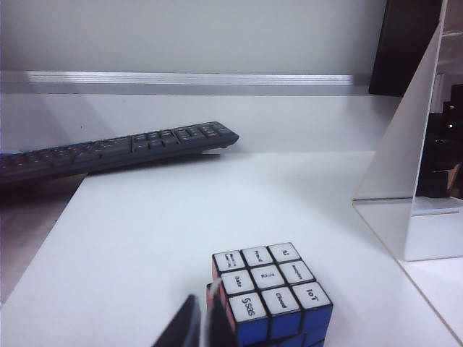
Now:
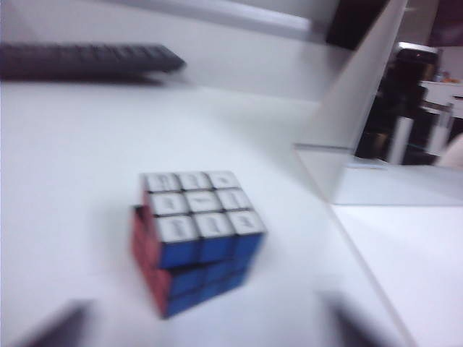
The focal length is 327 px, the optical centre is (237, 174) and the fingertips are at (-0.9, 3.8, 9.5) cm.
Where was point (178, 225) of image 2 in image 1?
[247, 304]
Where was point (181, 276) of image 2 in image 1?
out of view
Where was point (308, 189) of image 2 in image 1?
[374, 246]
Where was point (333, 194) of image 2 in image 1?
[401, 249]
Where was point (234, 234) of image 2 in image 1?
[301, 309]
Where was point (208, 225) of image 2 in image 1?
[275, 301]
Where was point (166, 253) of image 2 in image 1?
[240, 333]
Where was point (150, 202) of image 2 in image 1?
[221, 281]
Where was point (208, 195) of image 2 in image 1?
[272, 270]
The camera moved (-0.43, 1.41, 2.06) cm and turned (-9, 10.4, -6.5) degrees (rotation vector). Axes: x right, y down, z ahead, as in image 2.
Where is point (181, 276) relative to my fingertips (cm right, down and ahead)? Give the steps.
In image 1: out of view, so can't triangulate
Depth by eye: about 16.6 cm
Right of the camera = (x - centre x) * depth / focal length = (181 - 237) * 16.6 / 327 = -2.8 cm
Down from the camera = (y - centre y) * depth / focal length = (276 - 174) * 16.6 / 327 = 5.2 cm
From the fingertips = (right, down, depth) - fingertips = (-2.8, 5.2, 16.6) - (-0.9, 3.8, 9.5) = (-1.9, 1.4, 7.1) cm
Would the fingertips close on that exact spot? no
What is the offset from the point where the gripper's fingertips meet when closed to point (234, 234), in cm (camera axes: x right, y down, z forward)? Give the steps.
In image 1: (301, 309)
Lens distortion: small
Without the rotation = (301, 309) rotated by (9, -10.4, 6.5) degrees = (227, 253)
Parallax in y = 253 - 234 = 19 px
Pixels from centre = 253 - 174 = 79 px
Depth = (focal length * move down - pixels from centre * move ahead) / parallax = (327 * 1.41 - 79 * 2.06) / 19 = (461.07 - 162.74) / 19 = 298.33 / 19 = 15.7 cm
Right of the camera = (x - centre x) * depth / focal length = (234 - 237) * 15.7 / 327 = -0.1 cm
Down from the camera = (y - centre y) * depth / focal length = (234 - 174) * 15.7 / 327 = 2.9 cm
From the fingertips = (right, down, depth) - fingertips = (-0.1, 2.9, 15.7) - (-0.9, 3.8, 9.5) = (0.8, -0.9, 6.2) cm
Would the fingertips close on that exact spot? no
